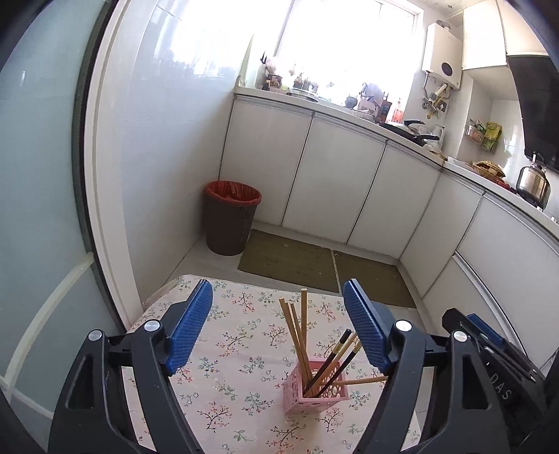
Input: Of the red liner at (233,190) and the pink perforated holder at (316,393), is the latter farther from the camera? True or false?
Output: false
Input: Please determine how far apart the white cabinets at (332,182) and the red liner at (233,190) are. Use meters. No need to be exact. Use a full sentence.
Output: In the real scene, the white cabinets at (332,182) and the red liner at (233,190) are separated by 0.51 metres, point to point.
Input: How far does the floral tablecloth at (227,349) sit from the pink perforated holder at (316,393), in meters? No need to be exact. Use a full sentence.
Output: distance from the pink perforated holder at (316,393) to the floral tablecloth at (227,349) is roughly 0.19 metres
